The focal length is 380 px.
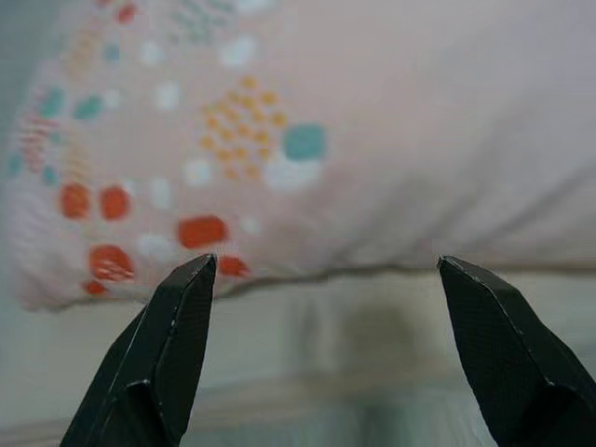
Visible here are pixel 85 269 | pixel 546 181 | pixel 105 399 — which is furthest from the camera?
pixel 85 269

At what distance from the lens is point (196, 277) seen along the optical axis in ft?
0.306

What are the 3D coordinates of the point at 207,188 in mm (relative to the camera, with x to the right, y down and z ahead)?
(-56, -19, 231)

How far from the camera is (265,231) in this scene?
0.743 ft

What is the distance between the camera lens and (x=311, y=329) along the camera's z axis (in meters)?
0.334

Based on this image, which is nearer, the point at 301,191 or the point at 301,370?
the point at 301,191

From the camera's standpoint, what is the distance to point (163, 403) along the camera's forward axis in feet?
0.230

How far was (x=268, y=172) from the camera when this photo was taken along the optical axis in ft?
0.705

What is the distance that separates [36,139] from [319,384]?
1.053ft

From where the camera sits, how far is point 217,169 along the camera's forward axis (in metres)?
0.227

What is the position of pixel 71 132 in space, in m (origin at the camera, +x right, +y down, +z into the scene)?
(-0.177, -0.067, 0.293)

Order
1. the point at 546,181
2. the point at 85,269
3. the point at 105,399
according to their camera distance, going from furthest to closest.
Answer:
the point at 85,269 → the point at 546,181 → the point at 105,399

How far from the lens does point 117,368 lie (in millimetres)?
69

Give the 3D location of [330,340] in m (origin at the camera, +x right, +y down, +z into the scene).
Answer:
(0.028, 0.106, 0.328)

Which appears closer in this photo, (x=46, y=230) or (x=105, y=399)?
(x=105, y=399)

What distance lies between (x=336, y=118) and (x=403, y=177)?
0.154 ft

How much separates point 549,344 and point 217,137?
0.647 feet

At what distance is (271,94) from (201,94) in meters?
0.049

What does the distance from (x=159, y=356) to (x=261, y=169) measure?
0.512 feet

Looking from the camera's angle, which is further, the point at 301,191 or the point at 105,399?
the point at 301,191

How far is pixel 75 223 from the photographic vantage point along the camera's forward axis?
27.8 centimetres

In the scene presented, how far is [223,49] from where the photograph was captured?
24.4cm
